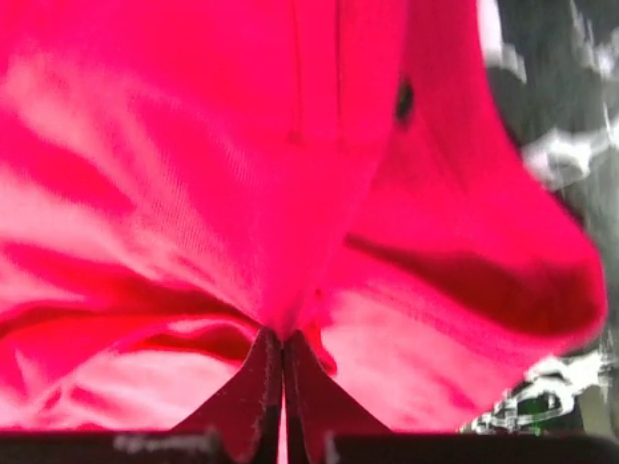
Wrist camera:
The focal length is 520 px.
the point at (111, 221) range from camera	5.0 inches.
closest between the point at (105, 411) and the point at (208, 338)	The point at (208, 338).
depth of the point at (120, 200)	4.9 inches.
lens-to-point at (234, 412) distance	3.3 inches.
